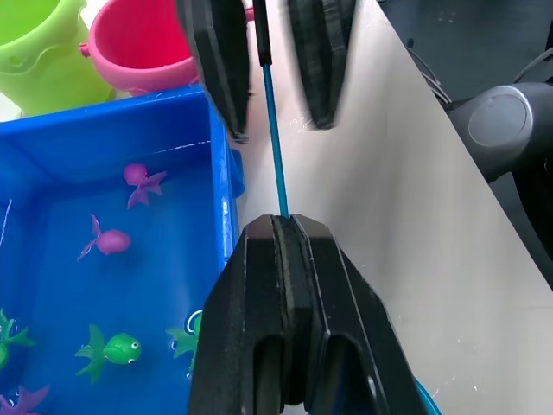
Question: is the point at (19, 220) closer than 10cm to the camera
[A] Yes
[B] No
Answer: B

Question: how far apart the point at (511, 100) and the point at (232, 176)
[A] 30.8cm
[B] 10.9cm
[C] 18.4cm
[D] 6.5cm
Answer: A

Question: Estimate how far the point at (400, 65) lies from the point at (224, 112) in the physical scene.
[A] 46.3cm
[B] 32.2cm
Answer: B

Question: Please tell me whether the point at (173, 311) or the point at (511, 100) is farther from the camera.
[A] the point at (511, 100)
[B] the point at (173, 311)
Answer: A

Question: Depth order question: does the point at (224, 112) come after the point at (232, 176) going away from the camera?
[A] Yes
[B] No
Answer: B

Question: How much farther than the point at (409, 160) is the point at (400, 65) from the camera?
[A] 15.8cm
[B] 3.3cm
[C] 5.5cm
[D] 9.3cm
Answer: C

